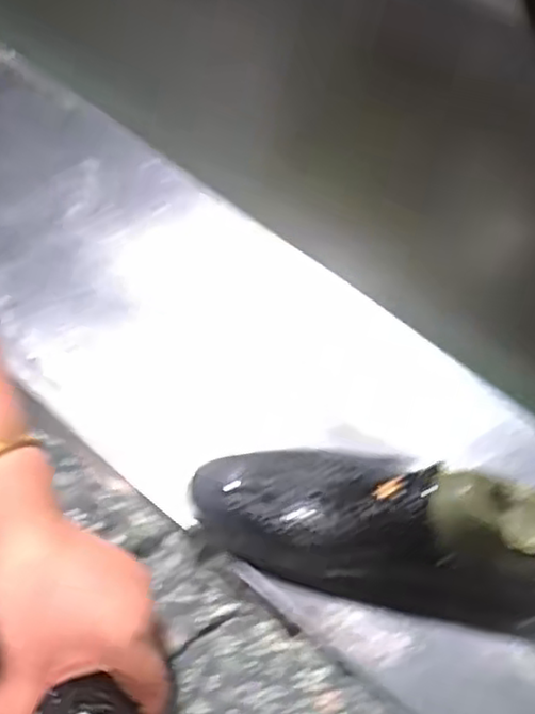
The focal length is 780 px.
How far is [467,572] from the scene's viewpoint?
0.461m

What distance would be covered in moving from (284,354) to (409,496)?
18.8cm

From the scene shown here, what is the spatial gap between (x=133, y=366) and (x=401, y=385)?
0.669ft

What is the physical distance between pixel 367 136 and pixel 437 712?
623mm

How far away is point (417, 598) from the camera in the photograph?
1.612ft

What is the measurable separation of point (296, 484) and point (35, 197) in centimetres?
34.6

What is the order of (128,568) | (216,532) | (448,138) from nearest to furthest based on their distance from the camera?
(128,568) → (216,532) → (448,138)

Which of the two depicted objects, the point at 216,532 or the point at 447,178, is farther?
the point at 447,178

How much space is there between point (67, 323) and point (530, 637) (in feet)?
1.325

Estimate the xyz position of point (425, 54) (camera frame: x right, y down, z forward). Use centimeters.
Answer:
(16.6, -31.2, 84.5)

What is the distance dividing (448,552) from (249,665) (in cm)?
13.5

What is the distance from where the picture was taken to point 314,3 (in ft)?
2.945

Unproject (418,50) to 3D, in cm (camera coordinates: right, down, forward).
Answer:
(15.8, -31.7, 84.8)

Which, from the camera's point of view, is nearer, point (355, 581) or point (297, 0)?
point (355, 581)

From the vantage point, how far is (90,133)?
0.677 metres

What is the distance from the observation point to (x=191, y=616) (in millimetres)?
466

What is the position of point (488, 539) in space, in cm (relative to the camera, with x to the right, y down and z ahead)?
(12.9, 10.8, 44.5)

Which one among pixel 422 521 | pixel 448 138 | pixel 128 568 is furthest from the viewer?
pixel 448 138

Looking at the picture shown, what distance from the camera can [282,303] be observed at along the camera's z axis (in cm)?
61.6

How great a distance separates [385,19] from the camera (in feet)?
2.953

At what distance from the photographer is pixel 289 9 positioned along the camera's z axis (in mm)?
898

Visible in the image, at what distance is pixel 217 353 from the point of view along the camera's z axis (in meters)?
0.607
